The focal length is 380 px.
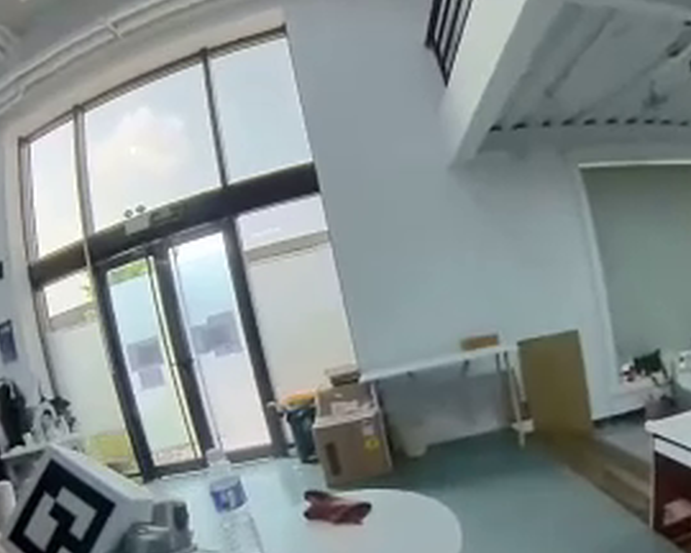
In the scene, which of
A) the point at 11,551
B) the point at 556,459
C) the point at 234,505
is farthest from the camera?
the point at 556,459

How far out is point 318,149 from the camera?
3.421 metres

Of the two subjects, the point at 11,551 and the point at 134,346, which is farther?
the point at 134,346

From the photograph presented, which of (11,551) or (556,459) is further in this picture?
(556,459)

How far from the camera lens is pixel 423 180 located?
3330 mm

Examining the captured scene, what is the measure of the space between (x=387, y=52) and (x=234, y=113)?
1.535 meters

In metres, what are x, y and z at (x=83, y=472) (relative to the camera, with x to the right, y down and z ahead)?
(-0.141, 0.094, 0.163)

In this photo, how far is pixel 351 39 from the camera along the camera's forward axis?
3557 mm

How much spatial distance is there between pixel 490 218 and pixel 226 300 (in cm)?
245.0

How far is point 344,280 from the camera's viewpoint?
3.242m

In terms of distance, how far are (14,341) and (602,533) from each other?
5090 mm

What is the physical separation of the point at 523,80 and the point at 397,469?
112.16 inches

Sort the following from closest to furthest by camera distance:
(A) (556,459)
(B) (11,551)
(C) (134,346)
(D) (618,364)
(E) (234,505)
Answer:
1. (B) (11,551)
2. (E) (234,505)
3. (A) (556,459)
4. (D) (618,364)
5. (C) (134,346)

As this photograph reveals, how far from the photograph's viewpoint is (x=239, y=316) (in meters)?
3.529

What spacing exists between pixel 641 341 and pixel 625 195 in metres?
1.412

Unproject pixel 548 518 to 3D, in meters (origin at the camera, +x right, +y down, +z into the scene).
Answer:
(0.956, 1.066, 1.406)

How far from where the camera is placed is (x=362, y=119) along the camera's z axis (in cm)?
343.8

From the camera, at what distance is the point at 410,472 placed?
7.715ft

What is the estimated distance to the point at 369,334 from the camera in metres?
3.161

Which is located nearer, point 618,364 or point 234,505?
point 234,505

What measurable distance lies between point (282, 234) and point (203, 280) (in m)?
0.863

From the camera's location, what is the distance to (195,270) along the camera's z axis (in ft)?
11.915

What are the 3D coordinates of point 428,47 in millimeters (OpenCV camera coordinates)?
(733, -2151, 3508)
